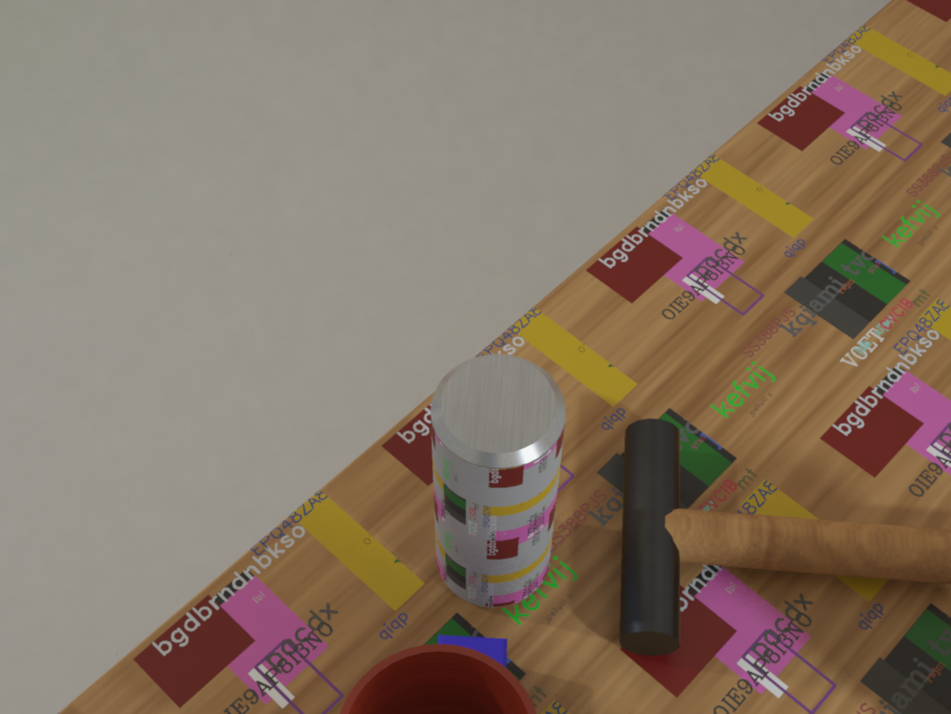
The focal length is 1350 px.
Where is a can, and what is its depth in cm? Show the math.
Location: (495, 477)
Opposite edges: (433, 481), (558, 481)
Span in pixels = 558 - 433 = 125 px
Actual span ≈ 5.1 cm
Distance = focal length × actual span / span in pixels = 1350 × 5.1 / 125 = 55.1 cm
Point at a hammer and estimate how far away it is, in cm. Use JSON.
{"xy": [737, 543], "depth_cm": 61.6}
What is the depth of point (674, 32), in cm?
211.4
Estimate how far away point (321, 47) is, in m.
2.09
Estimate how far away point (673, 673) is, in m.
0.60
